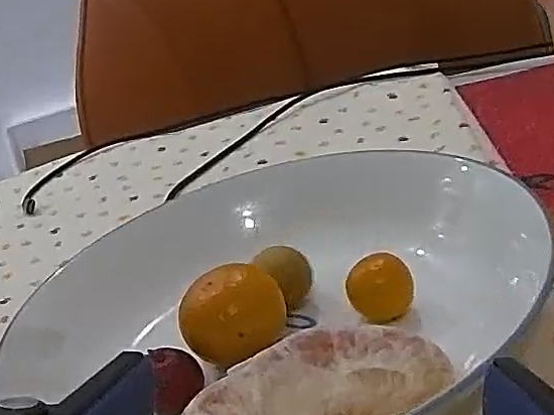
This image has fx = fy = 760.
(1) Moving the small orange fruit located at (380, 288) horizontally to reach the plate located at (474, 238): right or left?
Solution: right
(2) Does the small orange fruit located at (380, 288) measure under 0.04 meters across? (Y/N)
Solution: Y
